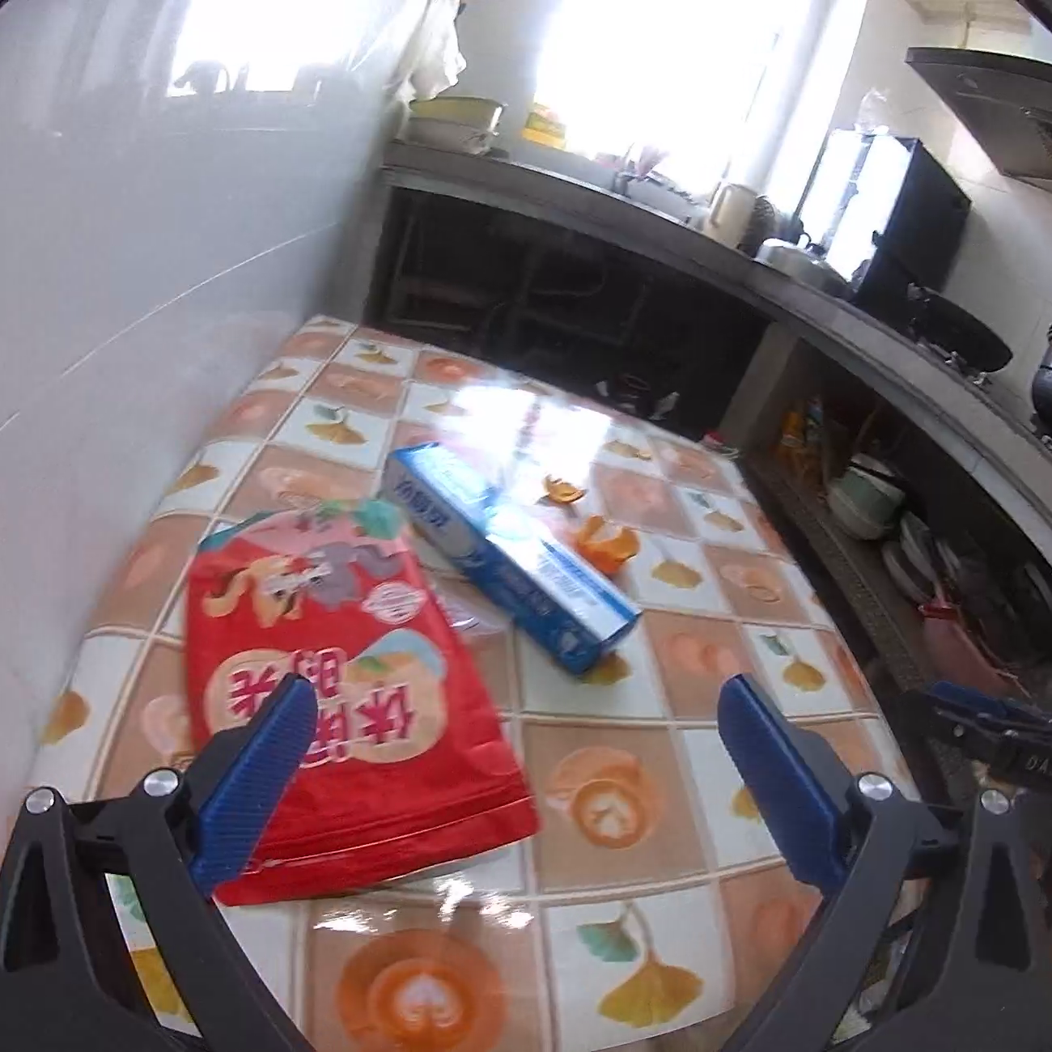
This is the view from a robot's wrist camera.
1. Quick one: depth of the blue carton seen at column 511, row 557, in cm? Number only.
29.4
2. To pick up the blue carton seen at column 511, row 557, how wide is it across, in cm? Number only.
6.0
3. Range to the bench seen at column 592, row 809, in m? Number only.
0.222
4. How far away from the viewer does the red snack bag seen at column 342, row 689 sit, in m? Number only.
0.199
